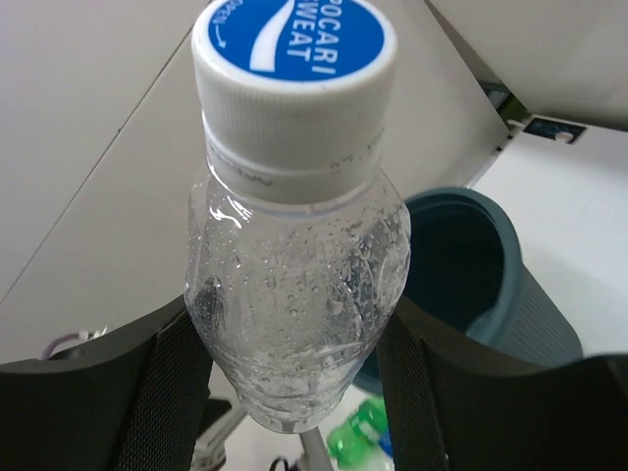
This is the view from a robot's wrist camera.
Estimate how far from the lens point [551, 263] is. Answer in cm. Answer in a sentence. The distance between the lens and point [551, 263] is 54.4 cm.
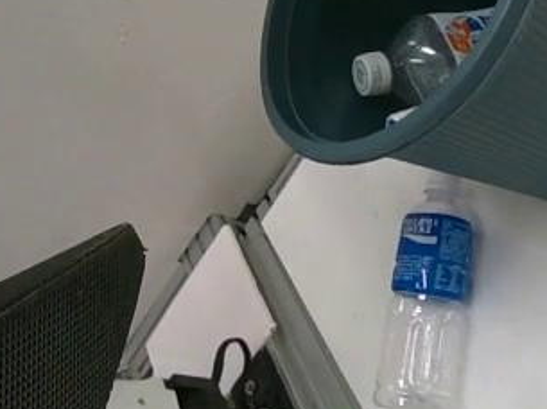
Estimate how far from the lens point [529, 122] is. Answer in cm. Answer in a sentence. The distance between the lens and point [529, 122] is 38.8 cm.
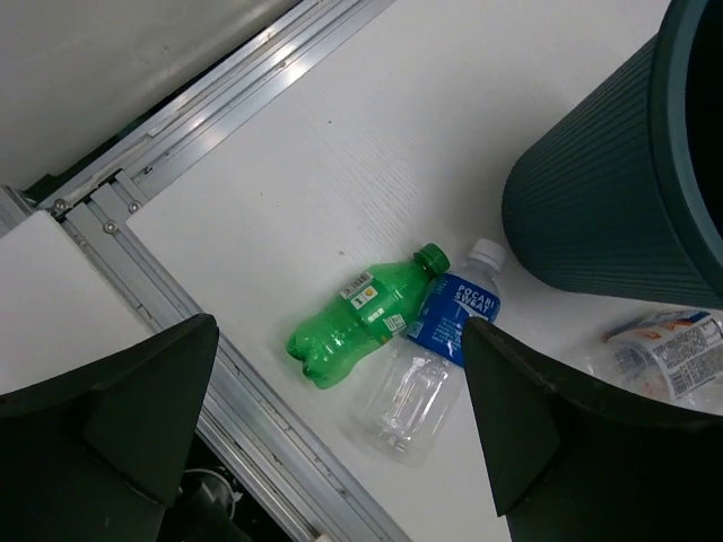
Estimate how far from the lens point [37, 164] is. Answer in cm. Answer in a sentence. The distance between the lens and point [37, 164] is 41.2 cm.
